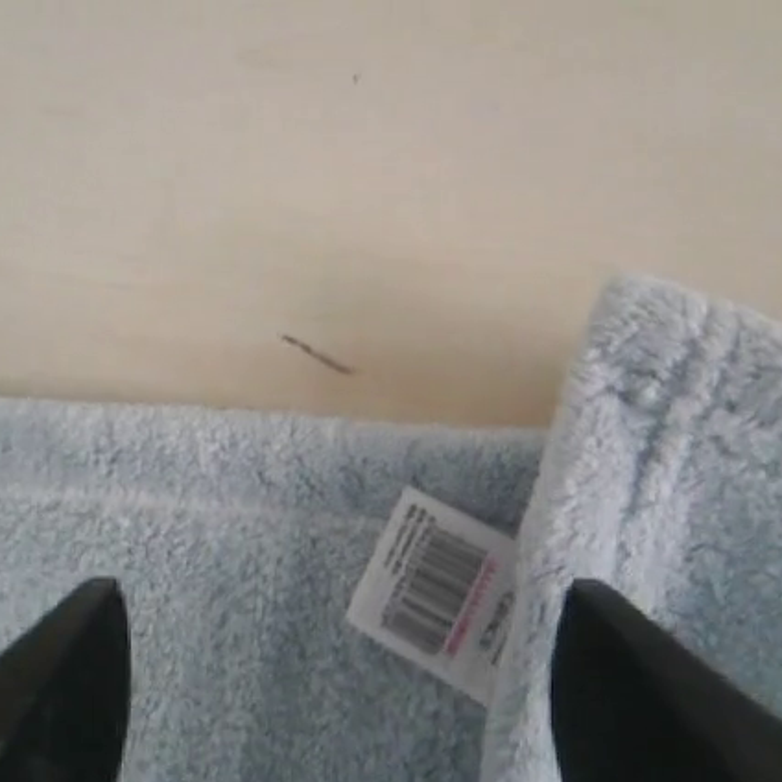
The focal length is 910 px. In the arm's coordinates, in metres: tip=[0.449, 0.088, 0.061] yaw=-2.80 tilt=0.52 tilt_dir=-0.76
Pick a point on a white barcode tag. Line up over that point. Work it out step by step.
White barcode tag: pixel (432, 598)
Going straight down, the gripper lands at: (419, 598)
Error right in the picture ≈ 0.002 m
Error up in the picture ≈ 0.000 m
Picture right, in the arm's axes = (cos(yaw), sin(yaw)) = (cos(-2.80), sin(-2.80)) = (-0.942, -0.335)
Picture up, in the arm's axes = (-sin(yaw), cos(yaw)) = (0.335, -0.942)
Move = error right · picture right + error up · picture up = 0.002 · (-0.942, -0.335) + 0.000 · (0.335, -0.942) = (-0.002, -0.001) m
New position = tip + move = (0.449, 0.088) + (-0.002, -0.001) = (0.447, 0.087) m
Length of the move = √((-0.002)² + (-0.001)²) = 0.002 m
Lined up before moving (within 0.02 m)? 0.002 < 0.02, so yes
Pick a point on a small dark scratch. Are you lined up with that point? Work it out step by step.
Small dark scratch: pixel (288, 340)
Going straight down, the gripper lands at: (419, 598)
Error right in the picture ≈ -0.029 m
Error up in the picture ≈ 0.053 m
Picture right, in the arm's axes = (cos(yaw), sin(yaw)) = (cos(-2.80), sin(-2.80)) = (-0.942, -0.335)
Picture up, in the arm's axes = (-sin(yaw), cos(yaw)) = (0.335, -0.942)
Move = error right · picture right + error up · picture up = -0.029 · (-0.942, -0.335) + 0.053 · (0.335, -0.942) = (0.045, -0.040) m
New position = tip + move = (0.449, 0.088) + (0.045, -0.040) = (0.494, 0.048) m
Length of the move = √(0.045² + (-0.040)²) = 0.060 m
Lined up (within 0.02 m)? 0.060 ≥ 0.02, so no
